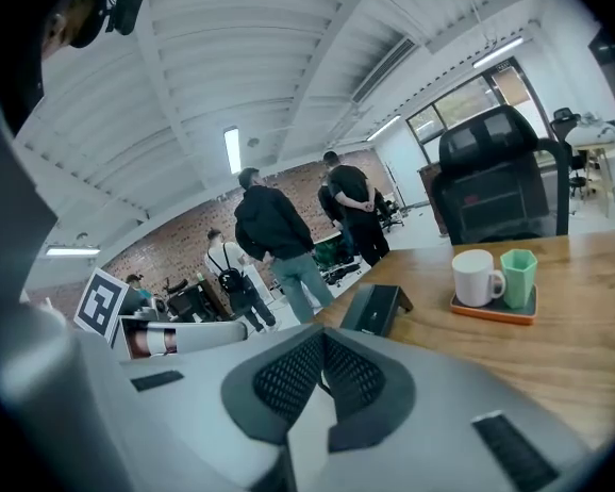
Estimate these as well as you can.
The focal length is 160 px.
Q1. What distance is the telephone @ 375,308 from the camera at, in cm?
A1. The depth is 31.9 cm.

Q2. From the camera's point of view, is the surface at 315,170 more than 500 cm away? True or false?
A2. False

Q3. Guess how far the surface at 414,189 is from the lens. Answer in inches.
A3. It's about 145.0 in away.

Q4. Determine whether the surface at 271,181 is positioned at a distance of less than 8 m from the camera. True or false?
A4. True

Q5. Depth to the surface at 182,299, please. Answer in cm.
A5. The depth is 198.4 cm.

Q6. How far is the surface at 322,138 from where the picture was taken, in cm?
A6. Looks like 353.0 cm.

